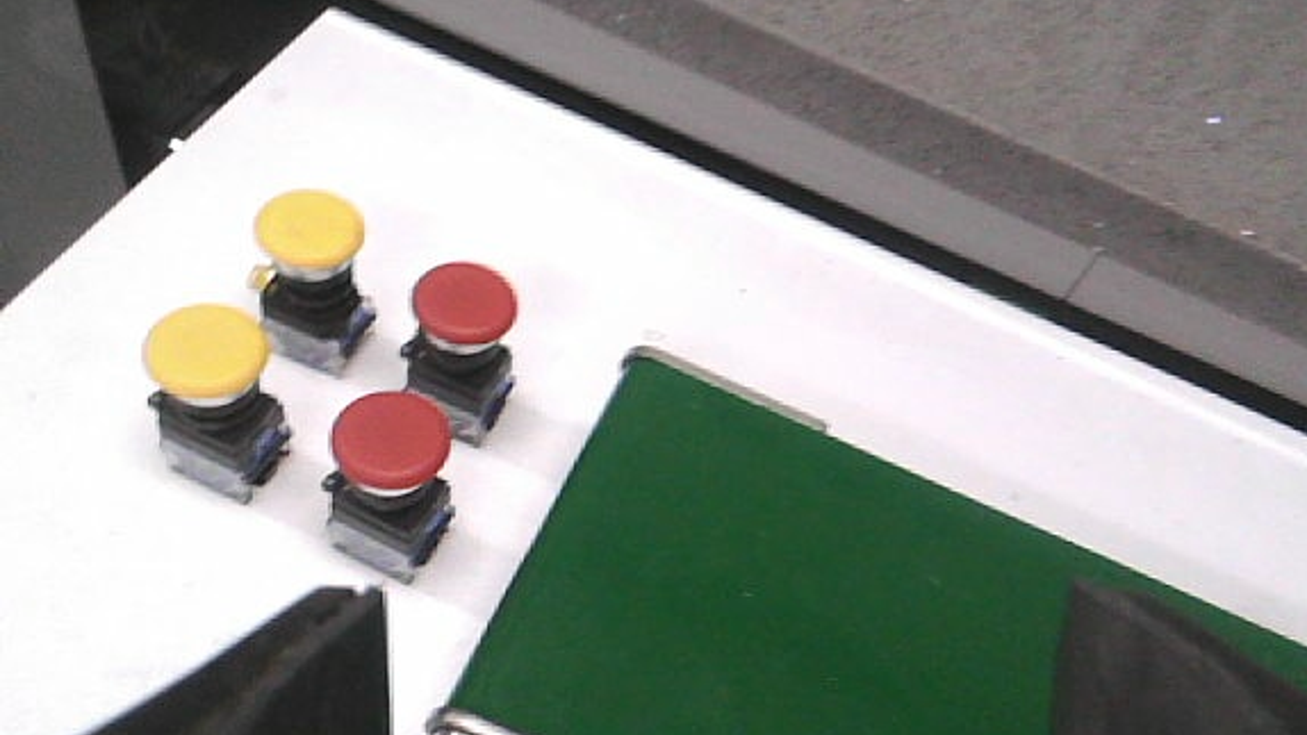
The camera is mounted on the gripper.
1. Which way, left or right, should the robot turn its wrist to bring the red button @ [392, 435] to the middle of the picture?
Left
2. Would a gripper nudging the red button @ [392, 435] straight to the image's vertical midline push it right or left?
Right
